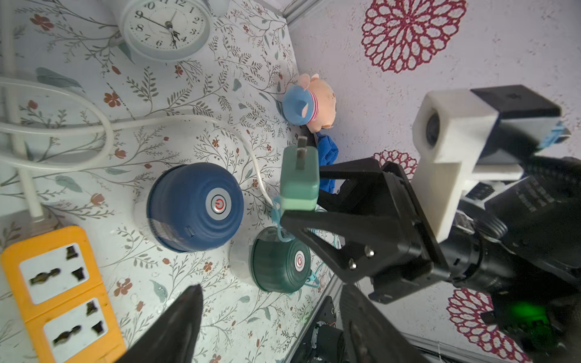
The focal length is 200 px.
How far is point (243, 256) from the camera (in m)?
0.308
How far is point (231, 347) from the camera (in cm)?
30.9
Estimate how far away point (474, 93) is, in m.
0.115
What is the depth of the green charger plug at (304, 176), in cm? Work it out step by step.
Physical size ≈ 2.7 cm
Opposite edges: (281, 176), (319, 176)
Size in pixels = 319 - 281 = 38 px
Distance from the camera = focal length * physical size / size in pixels = 200 * 2.7 / 38 = 14.2 cm
